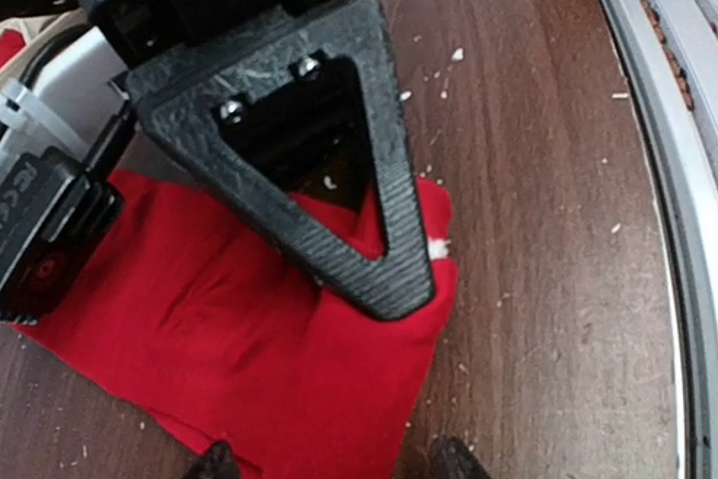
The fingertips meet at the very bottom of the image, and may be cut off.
Prompt: What's the remaining forward stroke to the metal rail at (702, 169)?
Response: 6.2 cm

Prompt: From the wrist camera, does the metal rail at (702, 169) show up left or right of the gripper?
Response: Right

Prompt: In the wrist camera's image, what's the vertical gap between the metal rail at (702, 169) and the gripper's pointing direction?
Response: Up 4.5 cm

